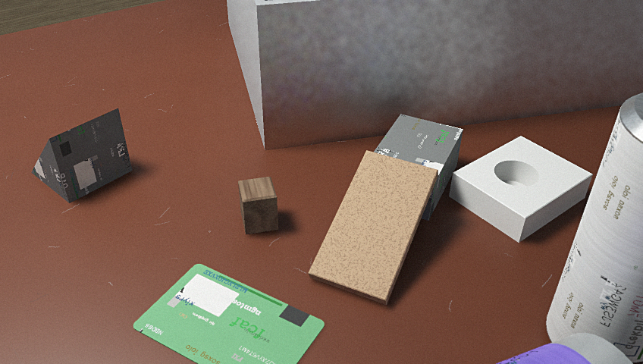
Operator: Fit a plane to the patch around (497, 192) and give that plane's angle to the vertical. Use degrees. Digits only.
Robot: 90
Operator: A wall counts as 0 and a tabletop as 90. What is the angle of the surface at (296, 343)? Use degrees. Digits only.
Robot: 90
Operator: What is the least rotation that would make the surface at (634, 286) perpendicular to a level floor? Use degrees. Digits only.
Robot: 0
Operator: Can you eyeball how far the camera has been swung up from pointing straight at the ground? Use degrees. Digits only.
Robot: 52
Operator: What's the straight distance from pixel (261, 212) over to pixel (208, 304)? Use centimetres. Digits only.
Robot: 6.4
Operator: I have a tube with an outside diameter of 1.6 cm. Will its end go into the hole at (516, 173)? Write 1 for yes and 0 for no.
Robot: 1
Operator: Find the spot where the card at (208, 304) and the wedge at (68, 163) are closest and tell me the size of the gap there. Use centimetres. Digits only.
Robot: 10.4
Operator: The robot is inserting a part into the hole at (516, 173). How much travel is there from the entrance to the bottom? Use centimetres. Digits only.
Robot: 1.7
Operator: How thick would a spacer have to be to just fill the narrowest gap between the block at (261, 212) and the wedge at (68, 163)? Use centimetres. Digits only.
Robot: 9.2
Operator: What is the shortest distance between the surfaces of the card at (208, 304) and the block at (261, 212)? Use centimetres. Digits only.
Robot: 3.3
